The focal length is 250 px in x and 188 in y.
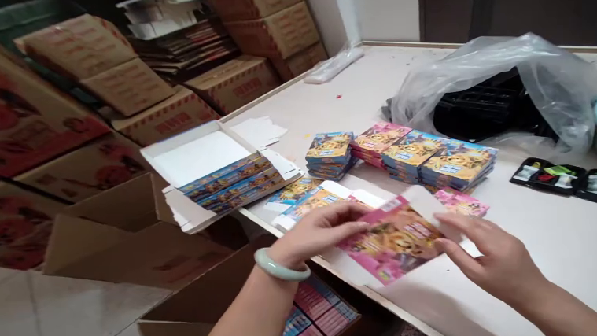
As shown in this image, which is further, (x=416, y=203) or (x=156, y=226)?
(x=156, y=226)

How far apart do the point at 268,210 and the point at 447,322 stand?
0.49m

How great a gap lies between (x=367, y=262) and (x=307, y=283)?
0.89 metres

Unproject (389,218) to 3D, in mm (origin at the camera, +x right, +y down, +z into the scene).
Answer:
(108, 79, 284)

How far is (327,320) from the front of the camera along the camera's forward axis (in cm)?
84.3

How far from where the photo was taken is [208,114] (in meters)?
1.53

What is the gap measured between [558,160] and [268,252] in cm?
62.3

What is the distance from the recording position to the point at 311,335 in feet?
2.71

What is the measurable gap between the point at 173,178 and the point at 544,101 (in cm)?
82.8

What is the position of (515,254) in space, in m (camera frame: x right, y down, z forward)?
(0.189, 0.098, 0.169)

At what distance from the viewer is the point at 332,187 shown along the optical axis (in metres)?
0.59

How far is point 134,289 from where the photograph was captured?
1.73 m

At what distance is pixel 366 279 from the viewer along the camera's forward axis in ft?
0.96

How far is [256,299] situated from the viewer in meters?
0.27

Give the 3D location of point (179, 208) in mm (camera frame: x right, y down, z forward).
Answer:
(-314, 152, 766)

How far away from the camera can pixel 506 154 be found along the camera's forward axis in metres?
0.51

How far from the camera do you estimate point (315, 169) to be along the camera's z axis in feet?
2.25

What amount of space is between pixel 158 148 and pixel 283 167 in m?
0.30

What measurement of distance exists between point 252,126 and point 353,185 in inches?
23.54
